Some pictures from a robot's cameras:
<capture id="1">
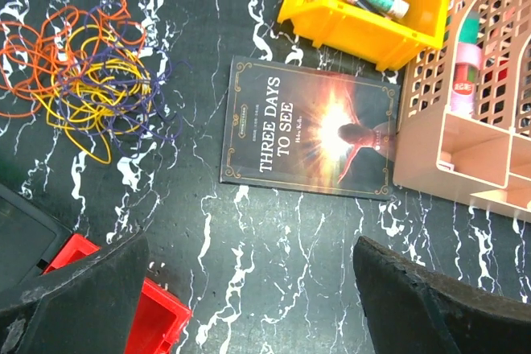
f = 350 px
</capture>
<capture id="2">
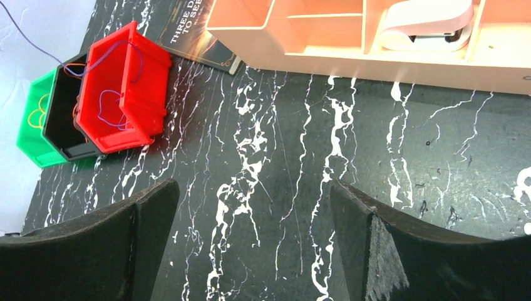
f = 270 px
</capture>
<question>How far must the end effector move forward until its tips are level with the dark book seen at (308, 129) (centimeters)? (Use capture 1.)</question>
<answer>24.2 cm</answer>
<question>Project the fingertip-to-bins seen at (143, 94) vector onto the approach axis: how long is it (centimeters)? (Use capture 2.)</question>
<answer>24.4 cm</answer>
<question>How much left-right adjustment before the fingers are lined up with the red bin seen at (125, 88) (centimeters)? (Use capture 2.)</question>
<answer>18.3 cm to the left</answer>
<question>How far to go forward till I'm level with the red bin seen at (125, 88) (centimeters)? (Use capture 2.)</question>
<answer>22.8 cm</answer>
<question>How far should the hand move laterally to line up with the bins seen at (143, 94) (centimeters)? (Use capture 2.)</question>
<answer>17.1 cm to the left</answer>
